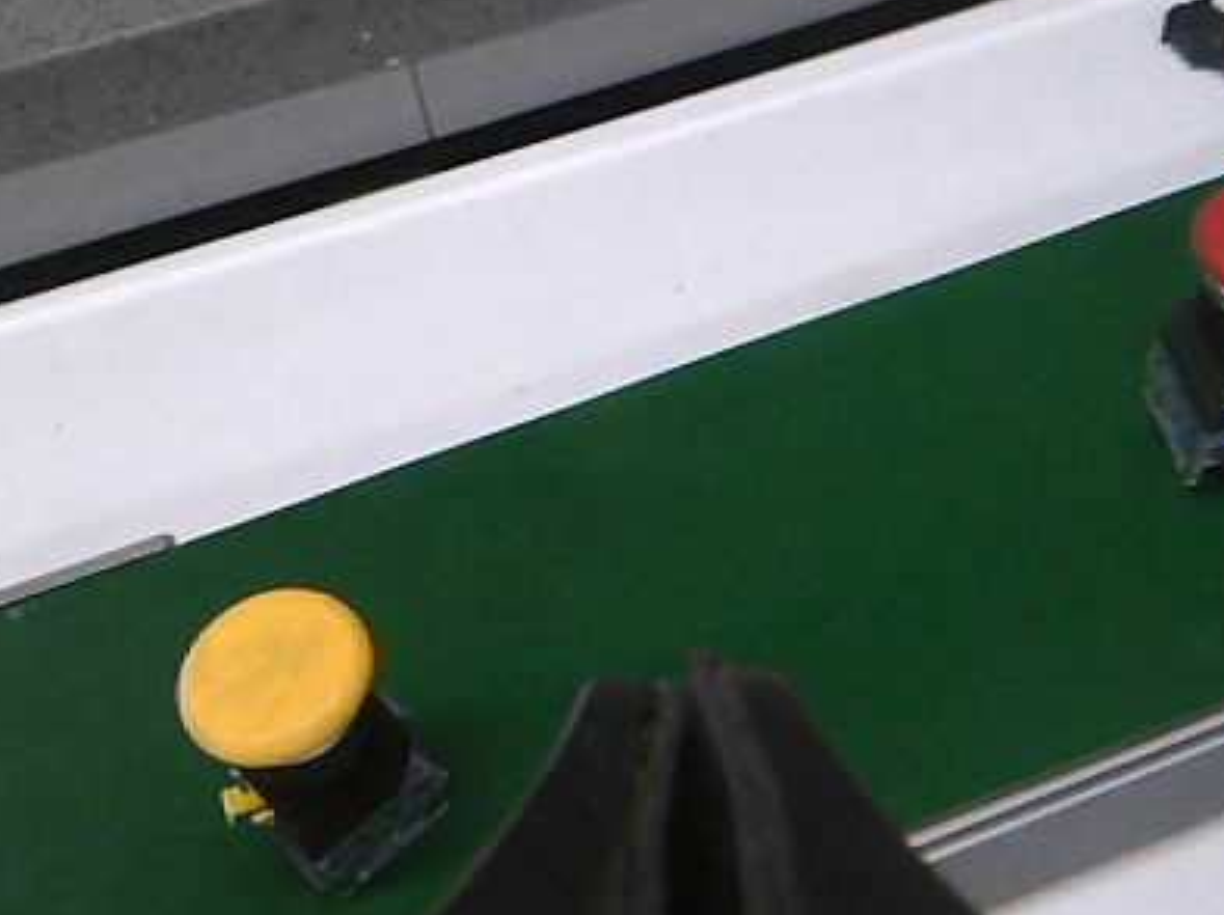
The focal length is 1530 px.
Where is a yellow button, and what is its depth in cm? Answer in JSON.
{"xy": [281, 670], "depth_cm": 30.6}
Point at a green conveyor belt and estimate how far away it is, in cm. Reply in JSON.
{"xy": [910, 499], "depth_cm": 39.8}
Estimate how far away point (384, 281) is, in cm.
55.7
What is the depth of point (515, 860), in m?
0.084
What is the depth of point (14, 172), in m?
0.531
